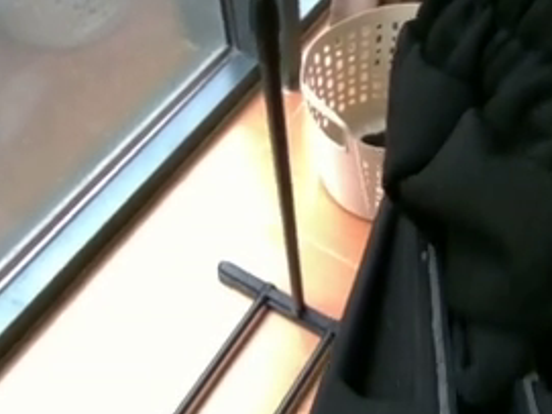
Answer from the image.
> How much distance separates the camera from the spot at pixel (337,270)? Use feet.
I'd estimate 4.9 ft.
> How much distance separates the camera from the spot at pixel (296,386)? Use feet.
I'd estimate 4.4 ft.
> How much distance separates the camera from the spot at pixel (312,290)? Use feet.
I'd estimate 4.8 ft.
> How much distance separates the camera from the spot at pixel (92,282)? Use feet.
I'd estimate 5.1 ft.
